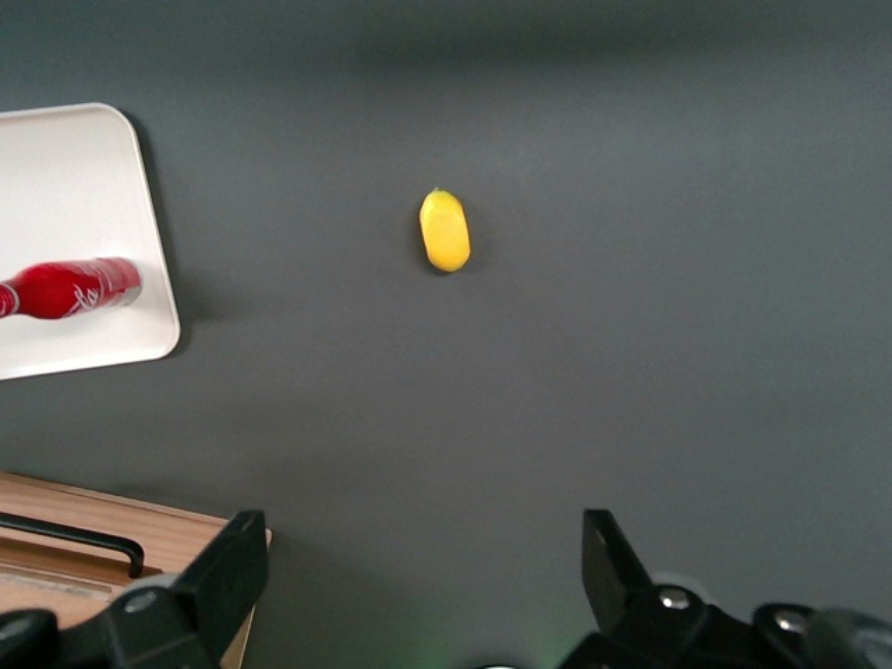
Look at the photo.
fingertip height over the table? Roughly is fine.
The tips are 45 cm up.
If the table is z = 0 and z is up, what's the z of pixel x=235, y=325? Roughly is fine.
It's 0 cm up.
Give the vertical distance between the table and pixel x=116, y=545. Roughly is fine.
Its height is 13 cm.
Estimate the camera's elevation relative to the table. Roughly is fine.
The camera is at 59 cm.
